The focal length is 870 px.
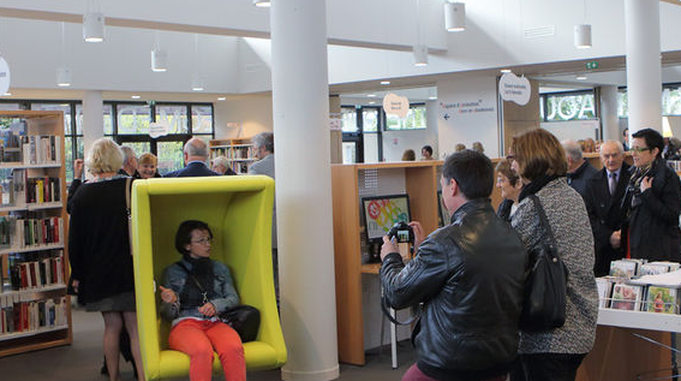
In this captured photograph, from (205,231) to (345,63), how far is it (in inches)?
505

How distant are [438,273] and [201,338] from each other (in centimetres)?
233

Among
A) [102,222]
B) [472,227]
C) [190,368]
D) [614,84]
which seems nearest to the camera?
[472,227]

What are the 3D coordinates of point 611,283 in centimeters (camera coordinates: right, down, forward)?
(133, 46, 418)

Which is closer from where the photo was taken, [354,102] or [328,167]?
[328,167]

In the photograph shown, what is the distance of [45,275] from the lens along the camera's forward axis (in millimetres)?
7678

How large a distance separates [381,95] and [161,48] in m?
6.00

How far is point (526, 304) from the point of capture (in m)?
3.15

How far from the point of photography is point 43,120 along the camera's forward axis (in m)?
7.96

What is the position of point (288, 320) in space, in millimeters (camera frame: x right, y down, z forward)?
(-348, 897, 6143)

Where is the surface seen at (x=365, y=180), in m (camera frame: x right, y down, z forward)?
(0.20, -0.08, 6.72)

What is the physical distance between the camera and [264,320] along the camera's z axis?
5323mm

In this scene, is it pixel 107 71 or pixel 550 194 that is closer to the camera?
pixel 550 194

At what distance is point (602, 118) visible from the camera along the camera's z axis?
19875 mm

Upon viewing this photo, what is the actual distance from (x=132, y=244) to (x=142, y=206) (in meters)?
0.57

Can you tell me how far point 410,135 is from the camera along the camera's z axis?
21.8m

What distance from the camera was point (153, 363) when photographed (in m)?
4.85

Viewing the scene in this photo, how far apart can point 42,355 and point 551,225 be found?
539 centimetres

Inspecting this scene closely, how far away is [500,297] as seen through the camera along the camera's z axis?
9.60 ft

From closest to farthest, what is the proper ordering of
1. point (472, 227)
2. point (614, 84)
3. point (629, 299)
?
point (472, 227)
point (629, 299)
point (614, 84)

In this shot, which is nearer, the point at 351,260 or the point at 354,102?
the point at 351,260

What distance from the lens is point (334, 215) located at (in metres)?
6.72

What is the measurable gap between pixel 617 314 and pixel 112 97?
1633 cm
